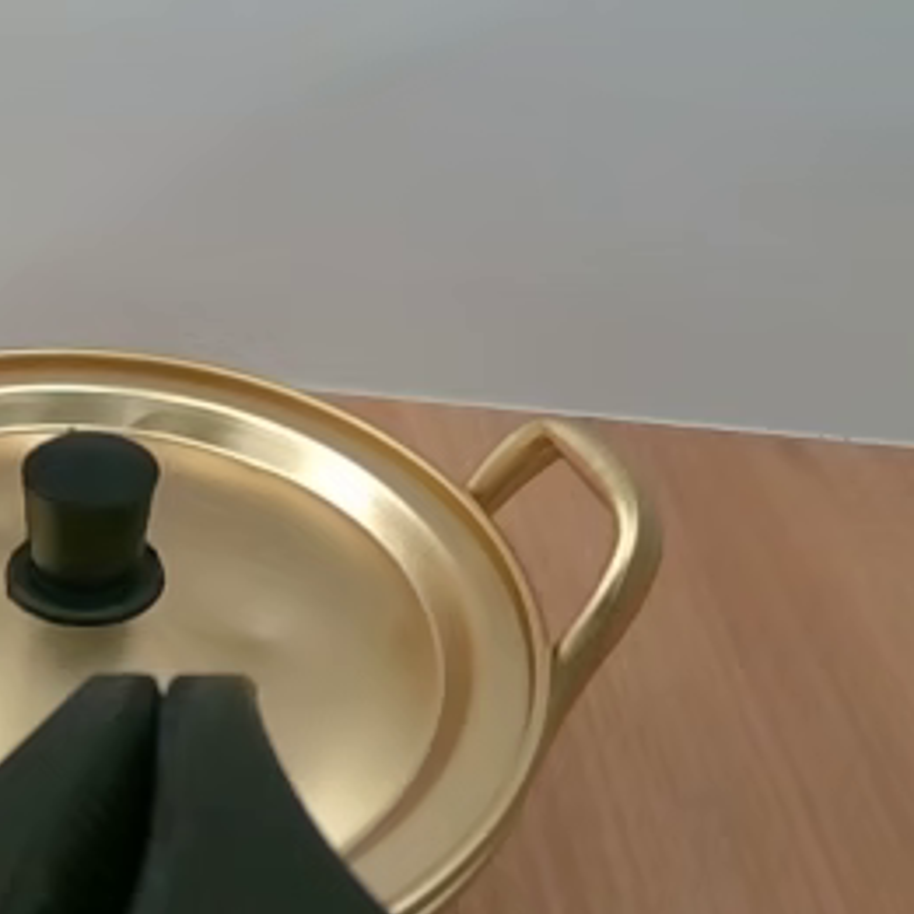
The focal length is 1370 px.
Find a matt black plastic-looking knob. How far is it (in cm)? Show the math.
Location: (85, 572)
Opposite edges: (85, 432), (85, 625)
Size in pixels = 625 - 432 = 193 px
Actual size ≈ 3.2 cm
Depth = focal length × actual size / size in pixels = 1370 × 3.2 / 193 = 22.7 cm
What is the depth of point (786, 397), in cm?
45.4
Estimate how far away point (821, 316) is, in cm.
43.9
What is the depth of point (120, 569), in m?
0.23
